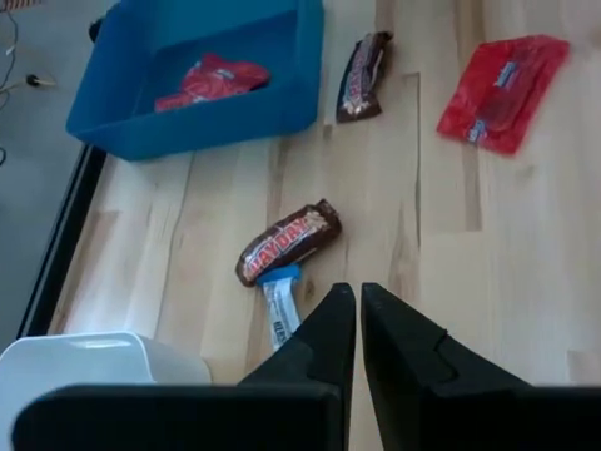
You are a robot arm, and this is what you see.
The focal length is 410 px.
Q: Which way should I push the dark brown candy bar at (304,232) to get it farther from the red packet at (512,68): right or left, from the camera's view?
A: left
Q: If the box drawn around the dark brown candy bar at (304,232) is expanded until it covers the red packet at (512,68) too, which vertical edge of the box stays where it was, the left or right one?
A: left
